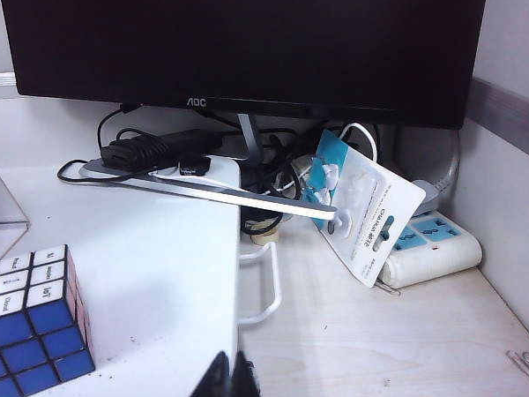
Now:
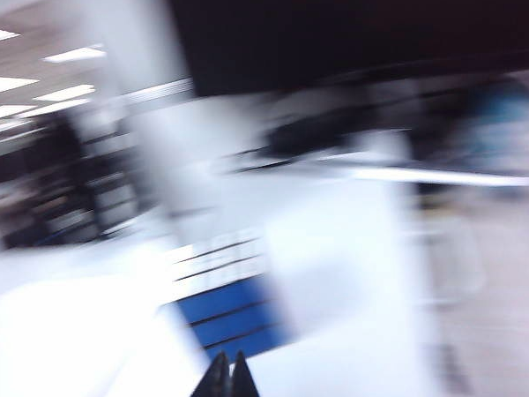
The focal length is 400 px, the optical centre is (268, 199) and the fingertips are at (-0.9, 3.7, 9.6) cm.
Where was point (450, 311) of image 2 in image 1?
[252, 330]
